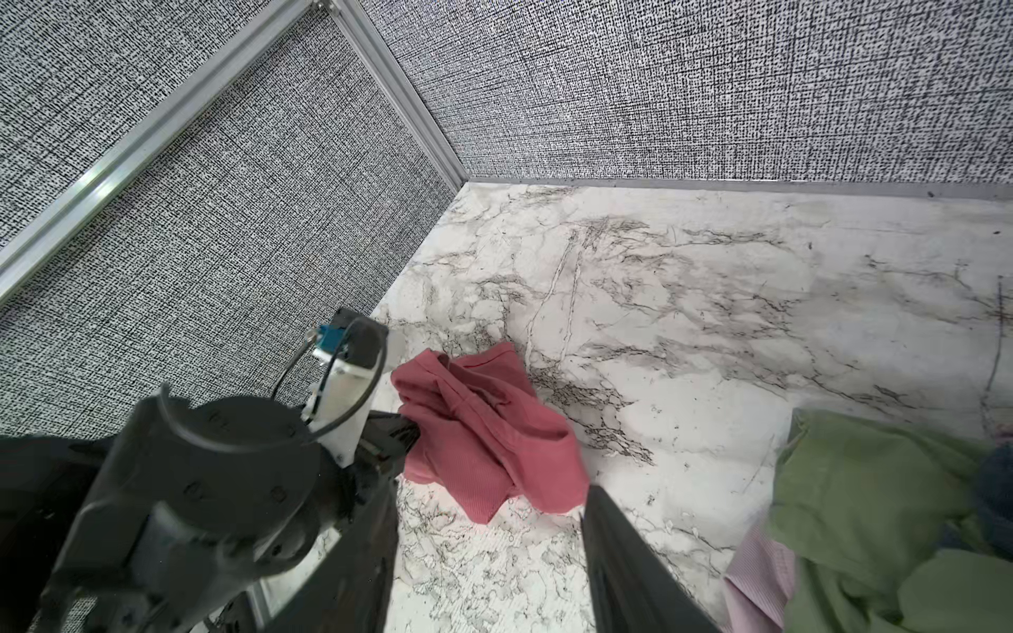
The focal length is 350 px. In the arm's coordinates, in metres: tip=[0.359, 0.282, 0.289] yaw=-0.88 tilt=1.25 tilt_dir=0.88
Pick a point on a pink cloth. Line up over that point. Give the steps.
Pink cloth: at (761, 570)
Where the gripper would land: (661, 594)
Error right in the picture: about 0.069 m
Error up in the picture: about 0.007 m
Picture right, in the arm's axes = (cos(yaw), sin(yaw)) = (cos(-0.88), sin(-0.88)) = (0.637, -0.771)
Picture up, in the arm's axes = (-sin(yaw), cos(yaw)) = (0.771, 0.637)
Move = error right * picture right + error up * picture up = 0.069 * (0.637, -0.771) + 0.007 * (0.771, 0.637) = (0.049, -0.049) m
New position = tip + move = (0.359, 0.282) + (0.049, -0.049) = (0.408, 0.233) m
Distance to move = sqrt(0.049^2 + (-0.049)^2) = 0.069 m
Lined up to begin with (within 0.02 m)? 0.069 >= 0.02, so no
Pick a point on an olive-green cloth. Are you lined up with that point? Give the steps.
Olive-green cloth: at (870, 482)
Where the gripper would land: (661, 594)
Error right in the picture: about 0.138 m
Error up in the picture: about 0.038 m
Picture right, in the arm's axes = (cos(yaw), sin(yaw)) = (cos(-0.88), sin(-0.88)) = (0.637, -0.771)
Picture up, in the arm's axes = (-sin(yaw), cos(yaw)) = (0.771, 0.637)
Move = error right * picture right + error up * picture up = 0.138 * (0.637, -0.771) + 0.038 * (0.771, 0.637) = (0.117, -0.082) m
New position = tip + move = (0.359, 0.282) + (0.117, -0.082) = (0.476, 0.200) m
Distance to move = sqrt(0.117^2 + (-0.082)^2) = 0.143 m
Lined up (within 0.02 m)? 0.143 >= 0.02, so no
